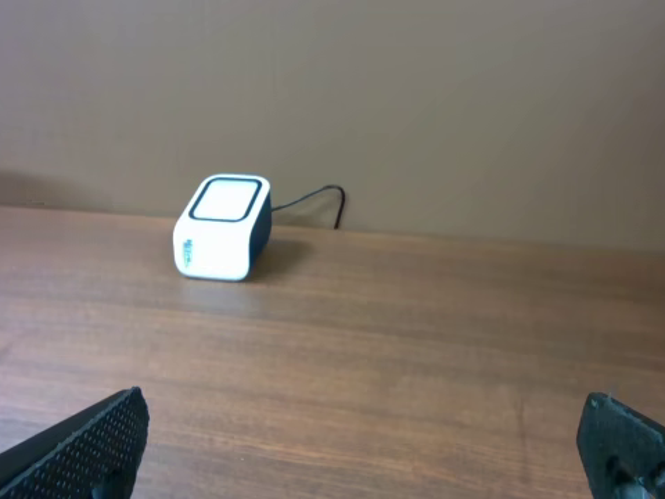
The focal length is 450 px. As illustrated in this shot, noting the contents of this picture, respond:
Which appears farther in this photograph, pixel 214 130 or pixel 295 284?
pixel 214 130

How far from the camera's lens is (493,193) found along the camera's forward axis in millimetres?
572

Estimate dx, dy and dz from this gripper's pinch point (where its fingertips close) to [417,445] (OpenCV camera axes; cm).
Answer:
(5.2, 9.9, 20.9)

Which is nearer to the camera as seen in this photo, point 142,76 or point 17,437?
point 17,437

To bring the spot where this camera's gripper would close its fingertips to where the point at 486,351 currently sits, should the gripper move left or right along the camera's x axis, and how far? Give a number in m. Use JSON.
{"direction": "right", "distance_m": 0.130}

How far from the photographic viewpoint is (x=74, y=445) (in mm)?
75

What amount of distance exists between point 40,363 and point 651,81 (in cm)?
67.5

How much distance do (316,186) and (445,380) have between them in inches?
13.57

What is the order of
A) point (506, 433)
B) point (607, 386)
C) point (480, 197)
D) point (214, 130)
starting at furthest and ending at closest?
point (214, 130) → point (480, 197) → point (607, 386) → point (506, 433)

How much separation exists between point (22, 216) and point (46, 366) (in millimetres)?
407

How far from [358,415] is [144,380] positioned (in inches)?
6.96

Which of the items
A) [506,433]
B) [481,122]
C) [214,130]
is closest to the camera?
[506,433]

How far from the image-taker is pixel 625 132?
50.5cm

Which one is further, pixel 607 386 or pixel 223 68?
pixel 223 68

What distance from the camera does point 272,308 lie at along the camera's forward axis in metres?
0.46

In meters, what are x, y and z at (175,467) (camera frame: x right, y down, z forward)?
(-0.102, 0.142, 0.298)

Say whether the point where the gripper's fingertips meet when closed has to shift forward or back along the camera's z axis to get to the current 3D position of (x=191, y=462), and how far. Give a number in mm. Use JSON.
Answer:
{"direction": "forward", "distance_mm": 206}

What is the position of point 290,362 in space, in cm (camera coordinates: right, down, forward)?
(-3.5, 9.6, 38.6)

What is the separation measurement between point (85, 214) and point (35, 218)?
0.07 metres

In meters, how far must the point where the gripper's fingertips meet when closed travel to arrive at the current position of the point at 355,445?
0.23

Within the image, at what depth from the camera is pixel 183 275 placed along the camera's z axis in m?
0.53

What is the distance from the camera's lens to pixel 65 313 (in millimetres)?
463

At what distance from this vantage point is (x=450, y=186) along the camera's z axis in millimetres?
580

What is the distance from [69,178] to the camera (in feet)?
2.31

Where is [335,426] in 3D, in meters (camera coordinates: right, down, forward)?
(0.003, 0.126, 0.322)

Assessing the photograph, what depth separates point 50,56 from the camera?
0.62 meters

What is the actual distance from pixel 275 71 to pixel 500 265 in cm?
36.7
